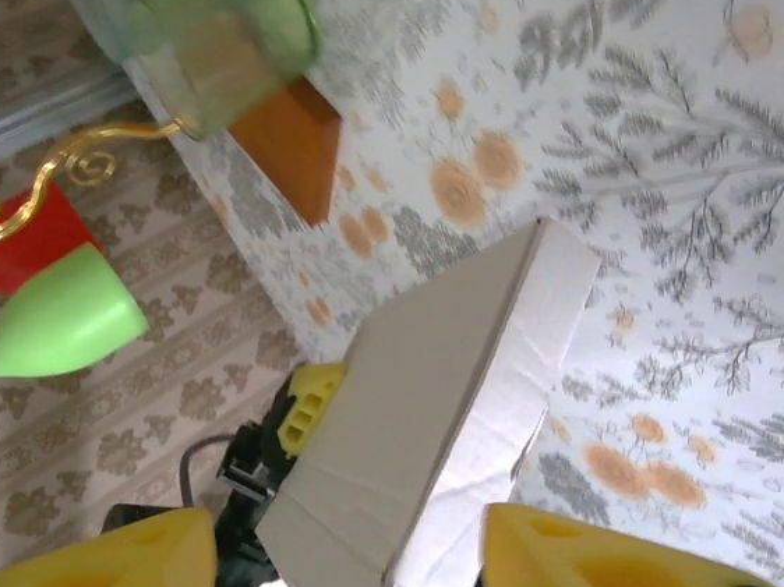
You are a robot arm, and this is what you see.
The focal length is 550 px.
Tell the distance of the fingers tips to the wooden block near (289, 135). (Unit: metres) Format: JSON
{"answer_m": 0.351}
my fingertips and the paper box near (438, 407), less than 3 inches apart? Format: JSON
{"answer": false}
